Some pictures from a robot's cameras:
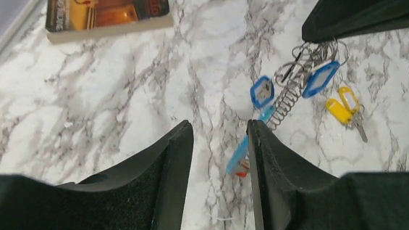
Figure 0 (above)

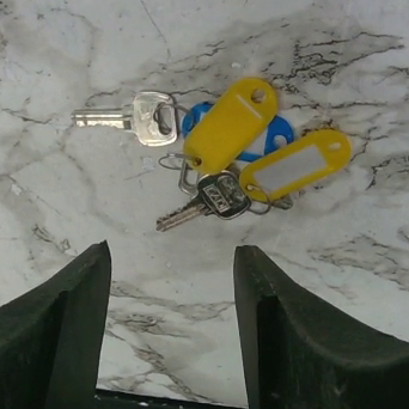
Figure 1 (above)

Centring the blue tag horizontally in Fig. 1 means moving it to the left.
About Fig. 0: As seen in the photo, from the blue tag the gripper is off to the left.
